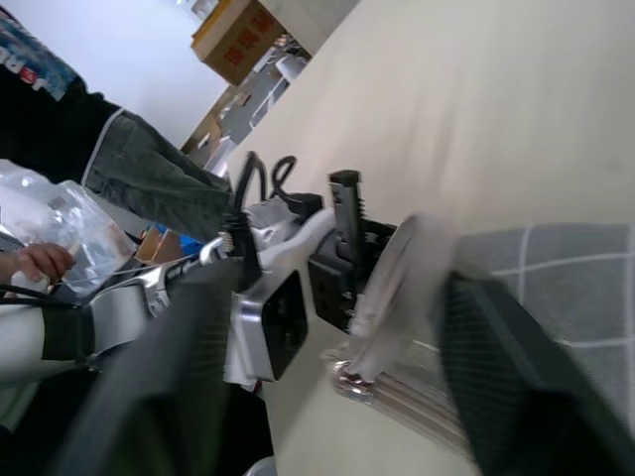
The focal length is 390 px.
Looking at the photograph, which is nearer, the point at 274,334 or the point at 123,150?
the point at 274,334

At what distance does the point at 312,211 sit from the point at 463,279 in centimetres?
17.1

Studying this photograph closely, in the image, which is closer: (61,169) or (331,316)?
(331,316)

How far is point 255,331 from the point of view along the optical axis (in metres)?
0.173

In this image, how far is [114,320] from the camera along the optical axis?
1.074 ft

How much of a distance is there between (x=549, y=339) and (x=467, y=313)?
0.014m

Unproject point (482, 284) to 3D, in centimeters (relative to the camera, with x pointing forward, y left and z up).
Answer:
(7.9, -3.5, -0.9)

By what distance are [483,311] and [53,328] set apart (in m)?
0.343

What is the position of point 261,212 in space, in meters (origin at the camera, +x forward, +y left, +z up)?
(0.262, 0.033, 0.017)

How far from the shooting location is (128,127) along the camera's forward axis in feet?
3.333

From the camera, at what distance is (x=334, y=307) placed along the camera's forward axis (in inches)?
8.16

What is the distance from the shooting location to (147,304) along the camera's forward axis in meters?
0.327

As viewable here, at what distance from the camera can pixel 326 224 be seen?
218 millimetres

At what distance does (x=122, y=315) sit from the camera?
0.327m

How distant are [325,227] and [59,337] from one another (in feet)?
0.808

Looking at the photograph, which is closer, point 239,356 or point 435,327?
point 435,327

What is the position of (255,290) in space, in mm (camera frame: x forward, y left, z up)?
(181, 26, -24)

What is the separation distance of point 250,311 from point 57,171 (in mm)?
1033

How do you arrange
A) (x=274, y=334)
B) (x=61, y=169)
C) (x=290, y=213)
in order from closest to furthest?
(x=274, y=334), (x=290, y=213), (x=61, y=169)

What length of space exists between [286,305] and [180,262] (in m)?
0.192

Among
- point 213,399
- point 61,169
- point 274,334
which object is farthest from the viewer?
point 61,169

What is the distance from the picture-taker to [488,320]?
0.229ft

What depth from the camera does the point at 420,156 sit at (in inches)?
13.34
